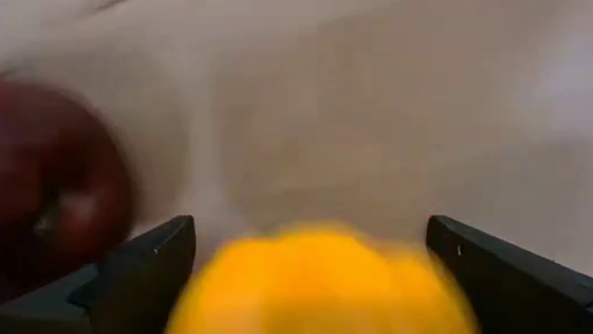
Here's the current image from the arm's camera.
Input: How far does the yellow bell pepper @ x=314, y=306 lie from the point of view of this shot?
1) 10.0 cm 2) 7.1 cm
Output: 2) 7.1 cm
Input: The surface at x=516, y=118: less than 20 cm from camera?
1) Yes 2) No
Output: 1) Yes
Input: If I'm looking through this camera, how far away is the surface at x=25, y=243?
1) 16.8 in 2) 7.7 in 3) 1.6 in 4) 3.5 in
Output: 4) 3.5 in
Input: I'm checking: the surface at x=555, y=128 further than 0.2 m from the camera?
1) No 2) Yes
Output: 1) No
